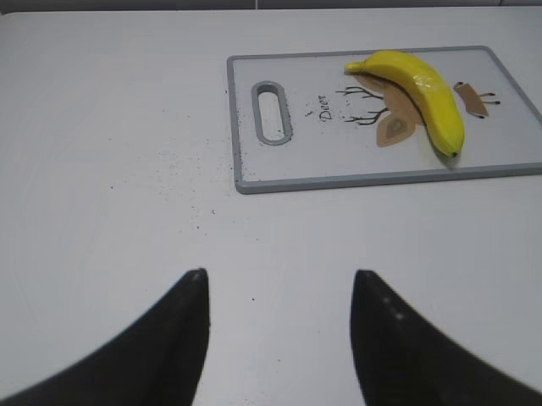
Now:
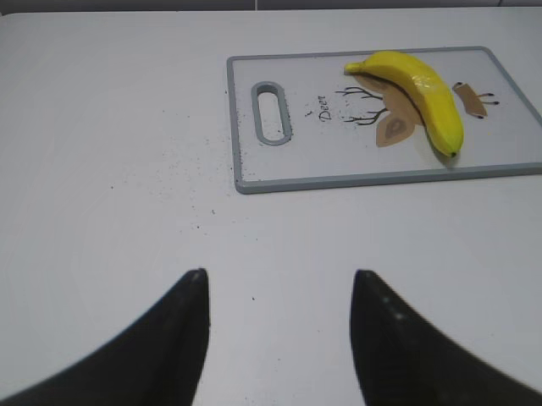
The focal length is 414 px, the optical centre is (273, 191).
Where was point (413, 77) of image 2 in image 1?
[414, 77]
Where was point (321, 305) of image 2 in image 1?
[321, 306]
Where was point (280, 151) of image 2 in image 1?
[281, 151]
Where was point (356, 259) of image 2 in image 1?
[357, 259]
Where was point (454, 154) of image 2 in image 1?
[455, 154]
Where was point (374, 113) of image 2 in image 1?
[375, 113]
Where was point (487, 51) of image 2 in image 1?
[488, 50]
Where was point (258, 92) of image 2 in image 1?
[258, 92]
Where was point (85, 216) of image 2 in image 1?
[85, 217]
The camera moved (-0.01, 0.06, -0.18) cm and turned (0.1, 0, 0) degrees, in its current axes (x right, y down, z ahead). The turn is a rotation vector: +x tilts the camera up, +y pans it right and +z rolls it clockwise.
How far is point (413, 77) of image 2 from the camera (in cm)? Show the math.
In image 1: (414, 77)
Lens distortion: small
Corrected for the turn = (414, 77) rotated by (-0.1, 0, 0) degrees = (414, 78)
Parallax in x = 414 - 413 = 1 px, too small to triangulate
Depth by eye: about 47.1 cm
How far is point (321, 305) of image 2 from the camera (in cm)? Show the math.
In image 1: (321, 306)
Lens distortion: small
Corrected for the turn = (321, 306) rotated by (-0.1, 0, 0) degrees = (321, 307)
Parallax in y = 307 - 305 = 2 px, too small to triangulate
Depth by eye: about 34.5 cm
